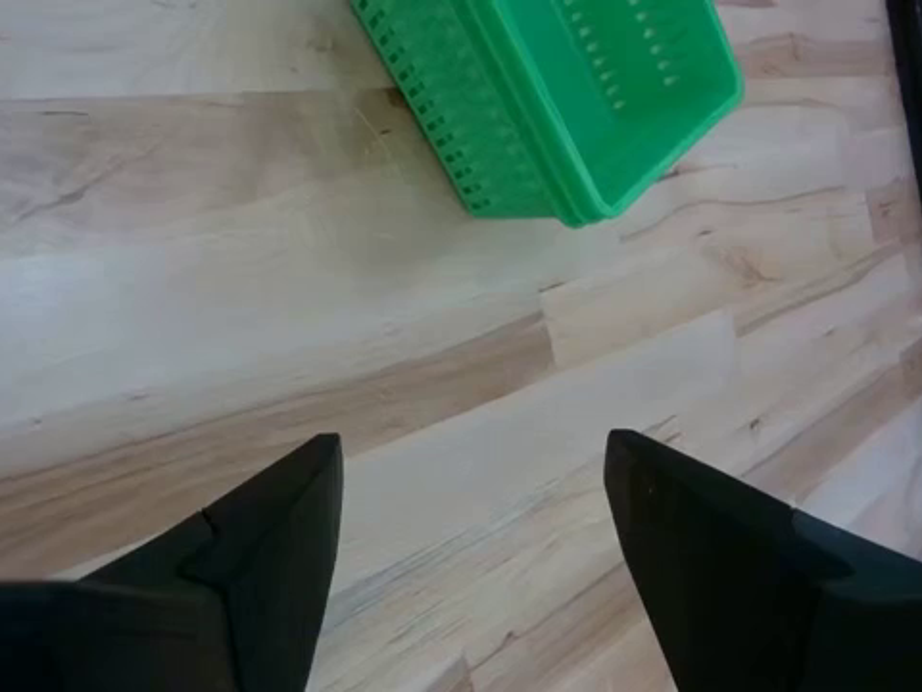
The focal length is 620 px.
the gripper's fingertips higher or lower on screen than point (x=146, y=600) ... higher
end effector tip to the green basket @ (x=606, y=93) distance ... 0.232 metres
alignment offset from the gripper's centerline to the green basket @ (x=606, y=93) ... right by 0.075 metres, up by 0.070 metres
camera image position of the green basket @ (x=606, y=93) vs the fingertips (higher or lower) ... higher
